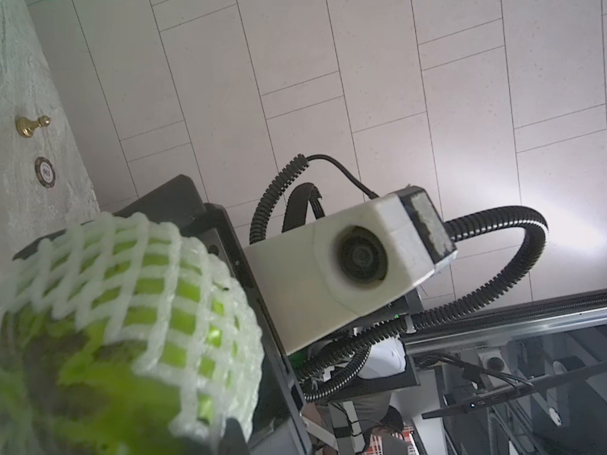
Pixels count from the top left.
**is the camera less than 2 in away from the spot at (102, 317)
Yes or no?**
no

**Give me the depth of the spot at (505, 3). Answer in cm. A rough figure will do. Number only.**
62

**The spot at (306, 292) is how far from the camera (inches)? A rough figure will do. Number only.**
7

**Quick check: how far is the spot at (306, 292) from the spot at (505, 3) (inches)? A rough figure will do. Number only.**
24

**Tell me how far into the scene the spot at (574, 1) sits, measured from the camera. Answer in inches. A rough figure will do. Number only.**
25

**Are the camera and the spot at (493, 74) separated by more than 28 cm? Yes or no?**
yes

